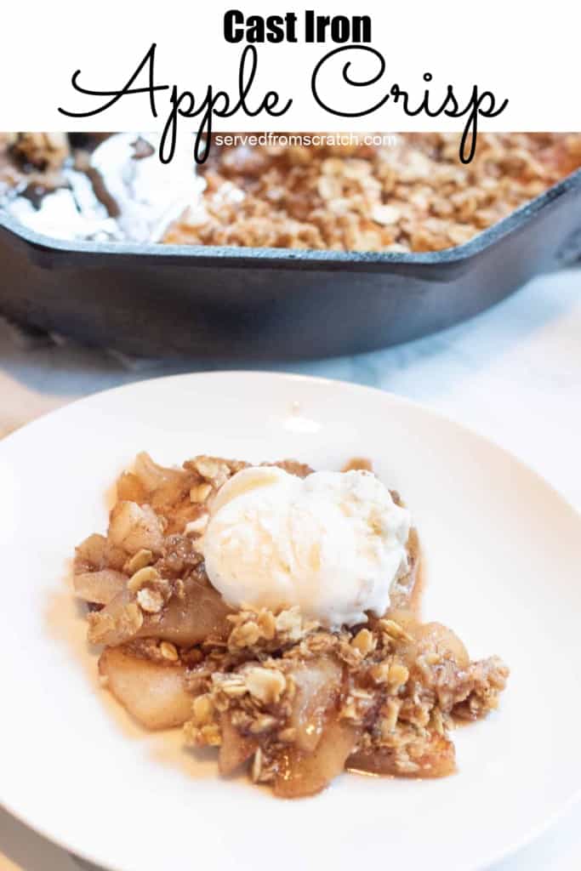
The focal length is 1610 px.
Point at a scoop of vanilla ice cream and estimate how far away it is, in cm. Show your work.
Location: (305, 543)
Edges: (205, 534), (405, 553)
Size in the image = sqrt((405 - 205)^2 + (553 - 534)^2) = 201 px
Actual size: about 5.9 cm
Distance = focal length * actual size / size in the image = 1610 * 5.9 / 201 = 47.3 cm
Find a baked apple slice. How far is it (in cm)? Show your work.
Location: (167, 621)
Edges: (89, 626), (229, 611)
Size in the image = sqrt((229 - 89)^2 + (626 - 611)^2) = 141 px
Actual size: about 4.1 cm
Distance = focal length * actual size / size in the image = 1610 * 4.1 / 141 = 46.8 cm
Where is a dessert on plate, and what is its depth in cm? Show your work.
Location: (276, 621)
Edges: (109, 527), (475, 719)
Size in the image = sqrt((475 - 109)^2 + (719 - 527)^2) = 413 px
Actual size: about 12.0 cm
Distance = focal length * actual size / size in the image = 1610 * 12.0 / 413 = 46.8 cm
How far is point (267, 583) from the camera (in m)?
0.47
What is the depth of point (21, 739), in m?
0.45
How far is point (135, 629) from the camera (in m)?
0.47
